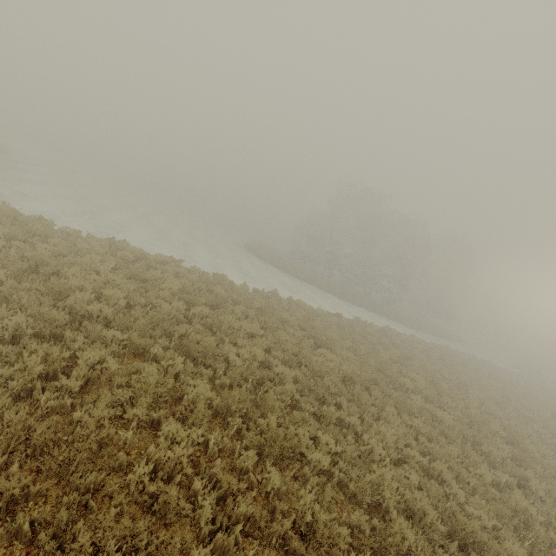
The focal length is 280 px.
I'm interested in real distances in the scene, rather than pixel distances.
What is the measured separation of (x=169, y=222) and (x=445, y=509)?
1309 inches

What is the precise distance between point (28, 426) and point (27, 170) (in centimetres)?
2825

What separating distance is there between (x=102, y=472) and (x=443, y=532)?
592 centimetres

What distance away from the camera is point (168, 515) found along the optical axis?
142 inches

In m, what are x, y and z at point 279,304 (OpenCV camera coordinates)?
(0.07, 1.52, 15.90)

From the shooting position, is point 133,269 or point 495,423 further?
point 495,423

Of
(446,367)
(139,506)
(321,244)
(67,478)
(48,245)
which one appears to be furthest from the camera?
(321,244)

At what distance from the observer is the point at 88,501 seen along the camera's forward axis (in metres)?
3.49

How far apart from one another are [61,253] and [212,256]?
15232 millimetres

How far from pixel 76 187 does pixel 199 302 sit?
82.7 feet

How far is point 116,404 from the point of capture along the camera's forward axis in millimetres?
4832

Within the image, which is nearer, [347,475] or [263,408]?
[347,475]

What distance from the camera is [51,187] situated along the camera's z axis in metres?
21.6

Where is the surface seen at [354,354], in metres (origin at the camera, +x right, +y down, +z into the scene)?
(3.73, 3.73, 13.66)

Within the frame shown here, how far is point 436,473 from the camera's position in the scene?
23.1 feet

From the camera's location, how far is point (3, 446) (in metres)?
3.47

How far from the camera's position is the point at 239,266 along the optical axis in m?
25.9

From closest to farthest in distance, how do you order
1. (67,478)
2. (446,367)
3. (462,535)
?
1. (67,478)
2. (462,535)
3. (446,367)

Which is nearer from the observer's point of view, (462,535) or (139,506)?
(139,506)

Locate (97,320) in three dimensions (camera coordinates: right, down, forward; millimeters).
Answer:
(-4478, 1047, 6906)

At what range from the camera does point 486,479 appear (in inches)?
292
